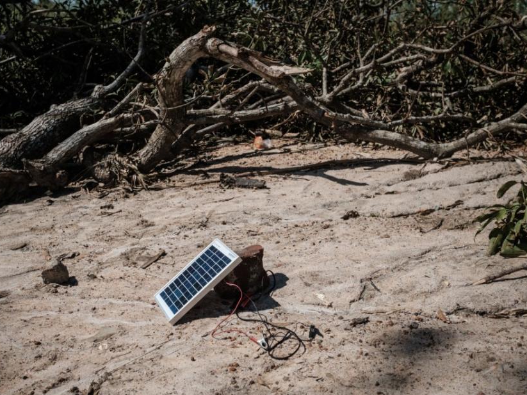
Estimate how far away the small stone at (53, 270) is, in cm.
315.8
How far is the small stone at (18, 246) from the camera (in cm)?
384.8
